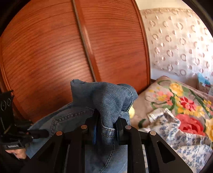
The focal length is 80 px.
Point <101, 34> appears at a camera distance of 48 cm.
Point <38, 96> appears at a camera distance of 40 cm.
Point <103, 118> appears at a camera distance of 9 cm.
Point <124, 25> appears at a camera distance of 54 cm.
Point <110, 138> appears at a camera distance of 8 cm.
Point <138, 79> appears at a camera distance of 86 cm.
